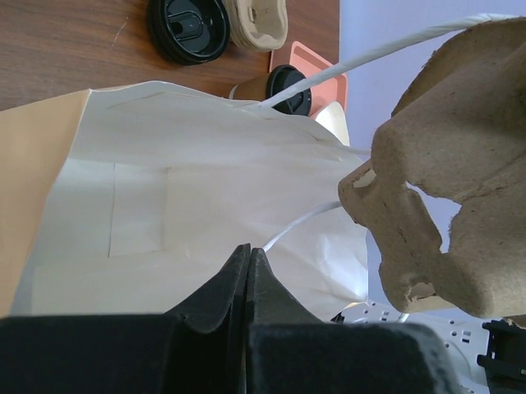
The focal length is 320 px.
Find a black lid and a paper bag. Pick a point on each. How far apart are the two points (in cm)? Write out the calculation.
Black lid: pixel (189, 29), depth ≈ 37.4 cm
Paper bag: pixel (159, 176), depth ≈ 37.2 cm
Difference in the image plane ≈ 17.7 cm
Depth difference = 37.4 - 37.2 = 0.2 cm
Straight-line distance = sqrt(difference in the image plane^2 + depth difference^2) = sqrt(17.7^2 + 0.2^2) = 17.7 cm
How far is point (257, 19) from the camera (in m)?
0.462
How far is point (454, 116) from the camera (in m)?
0.088
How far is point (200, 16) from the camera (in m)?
0.384
